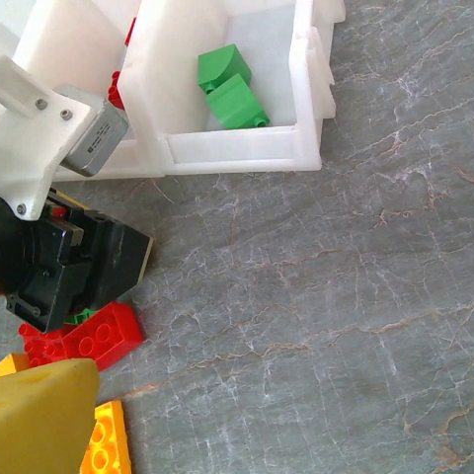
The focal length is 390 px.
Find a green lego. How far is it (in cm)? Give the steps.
Pixel: (222, 63)
Endpoints: (198, 74), (245, 63)
Size in pixels = √((245 − 198)² + (74 − 63)²) = 48 px
True size ≈ 3.8 cm
Distance from the camera = focal length × true size / size in pixels = 390 × 3.8 / 48 = 30.9 cm
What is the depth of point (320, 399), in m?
0.225
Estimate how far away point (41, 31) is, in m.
0.309
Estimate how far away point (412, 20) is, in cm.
28.8
